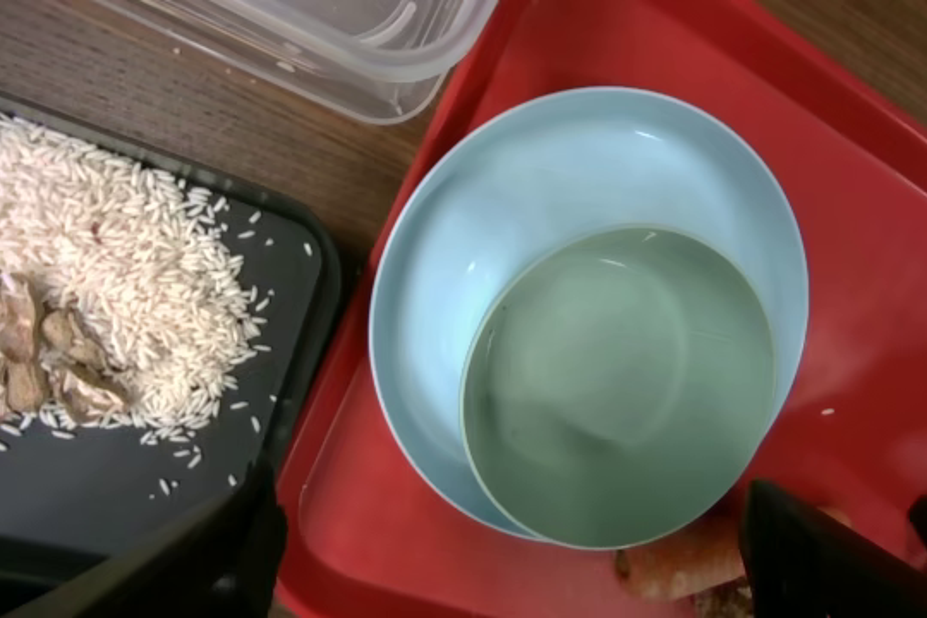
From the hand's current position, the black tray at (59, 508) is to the left.
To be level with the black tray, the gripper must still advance 83 mm.
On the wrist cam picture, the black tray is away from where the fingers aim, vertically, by 87 mm down.
